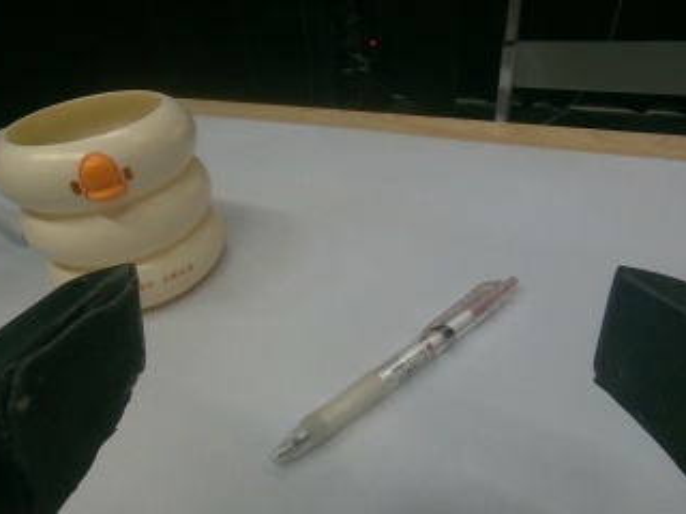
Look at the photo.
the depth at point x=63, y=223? Maybe 0.219 m.
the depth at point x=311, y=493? Maybe 0.170 m.
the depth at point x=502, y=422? Maybe 0.187 m.
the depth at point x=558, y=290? Maybe 0.246 m.
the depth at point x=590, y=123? Maybe 1.854 m.
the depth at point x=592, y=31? Maybe 1.619 m.
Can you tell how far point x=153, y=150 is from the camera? Maybe 0.217 m.
